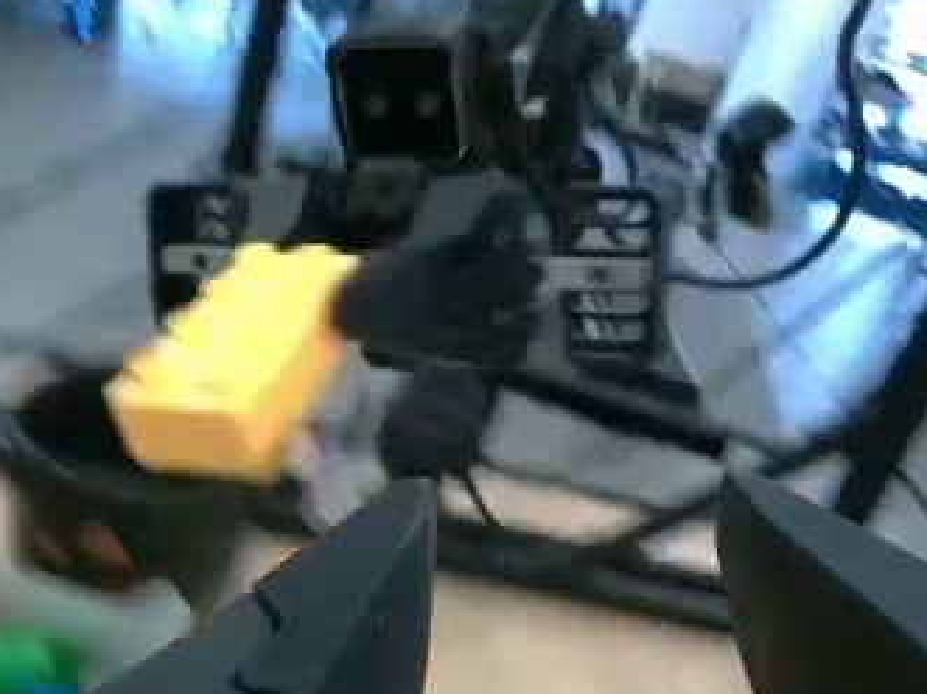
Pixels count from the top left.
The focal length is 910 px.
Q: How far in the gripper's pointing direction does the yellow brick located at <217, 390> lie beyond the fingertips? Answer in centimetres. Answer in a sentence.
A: Along the tool axis, the yellow brick located at <217, 390> sits beyond the tool tip by 8.8 cm.
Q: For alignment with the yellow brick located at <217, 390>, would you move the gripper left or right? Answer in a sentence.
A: The yellow brick located at <217, 390> is positioned to the gripper's left.
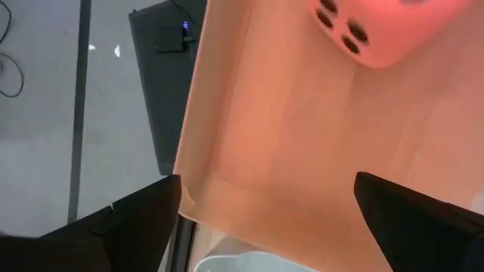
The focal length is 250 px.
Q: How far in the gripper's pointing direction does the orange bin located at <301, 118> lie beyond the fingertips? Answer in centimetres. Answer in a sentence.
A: Along the tool axis, the orange bin located at <301, 118> sits beyond the tool tip by 11.7 cm.
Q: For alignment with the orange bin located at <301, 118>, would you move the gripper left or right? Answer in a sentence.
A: The orange bin located at <301, 118> is positioned to the gripper's right.
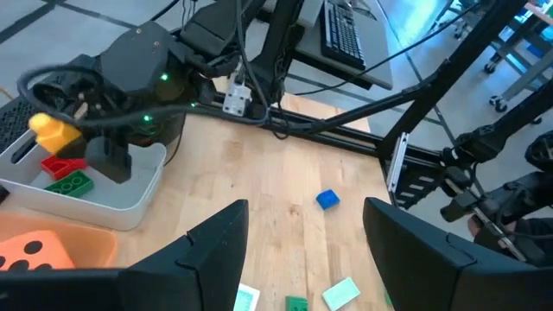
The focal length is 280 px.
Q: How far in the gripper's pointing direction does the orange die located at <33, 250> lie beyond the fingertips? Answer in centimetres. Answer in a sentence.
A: Along the tool axis, the orange die located at <33, 250> sits beyond the tool tip by 16.4 cm.
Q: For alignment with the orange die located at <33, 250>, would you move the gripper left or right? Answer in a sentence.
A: The orange die located at <33, 250> is positioned to the gripper's left.
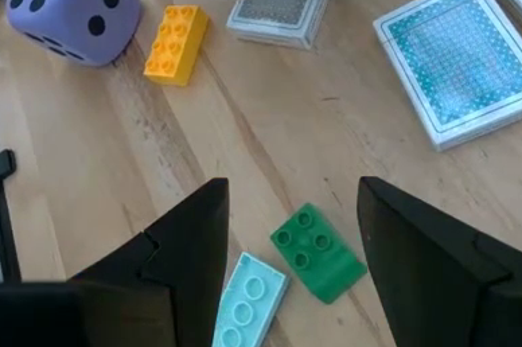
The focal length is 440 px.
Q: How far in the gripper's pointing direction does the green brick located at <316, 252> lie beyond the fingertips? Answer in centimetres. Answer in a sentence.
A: Along the tool axis, the green brick located at <316, 252> sits beyond the tool tip by 10.6 cm.
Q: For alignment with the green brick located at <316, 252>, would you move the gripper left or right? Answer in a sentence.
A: The green brick located at <316, 252> is positioned to the gripper's right.
